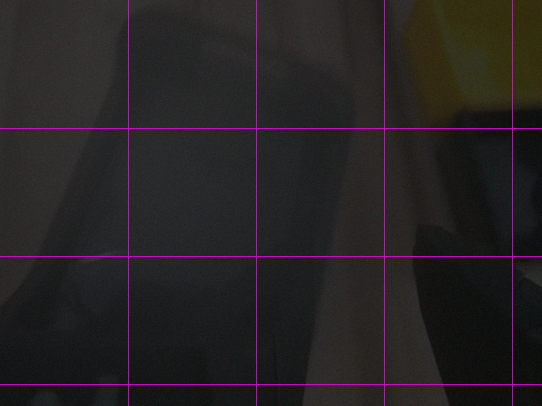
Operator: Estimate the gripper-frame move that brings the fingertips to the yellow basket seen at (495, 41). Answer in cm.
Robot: Right 14.9 cm, up 1.3 cm, forward 34.5 cm
